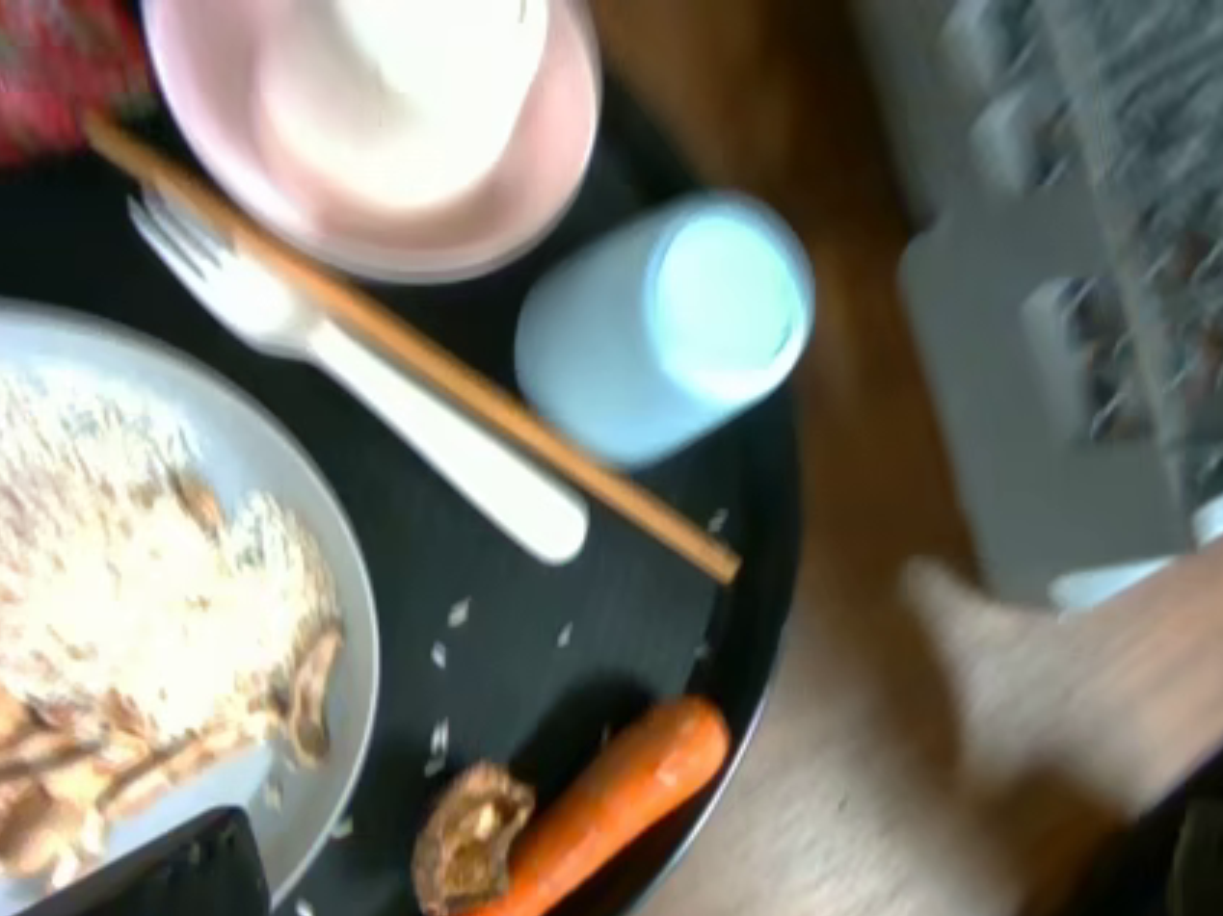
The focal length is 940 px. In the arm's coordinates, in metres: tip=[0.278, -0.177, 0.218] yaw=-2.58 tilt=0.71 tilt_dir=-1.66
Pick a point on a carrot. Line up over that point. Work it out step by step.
Carrot: at (568, 850)
Where the gripper would land: (390, 683)
Error right in the image: about 0.052 m
Error up in the image: about -0.051 m
Image right, in the arm's axes = (cos(yaw), sin(yaw)) = (cos(-2.58), sin(-2.58)) = (-0.846, -0.533)
Image up, in the arm's axes = (-sin(yaw), cos(yaw)) = (0.533, -0.846)
Move = error right * image right + error up * image up = 0.052 * (-0.846, -0.533) + (-0.051) * (0.533, -0.846) = (-0.071, 0.015) m
Target = tip + move = (0.278, -0.177) + (-0.071, 0.015) = (0.207, -0.162) m
Length of the move = sqrt((-0.071)^2 + 0.015^2) = 0.073 m
Lined up before the move (within 0.02 m)? 0.073 >= 0.02, so no
